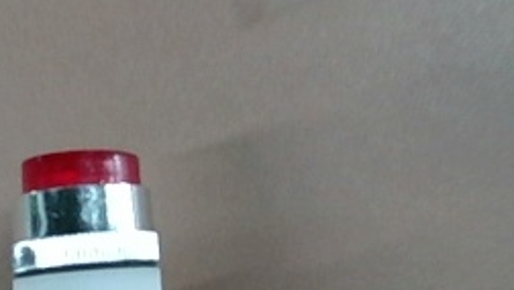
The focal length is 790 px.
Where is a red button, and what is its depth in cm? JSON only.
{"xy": [62, 168], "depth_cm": 14.5}
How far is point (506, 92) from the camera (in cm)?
19.3
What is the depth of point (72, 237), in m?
0.14
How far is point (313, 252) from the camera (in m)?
0.20
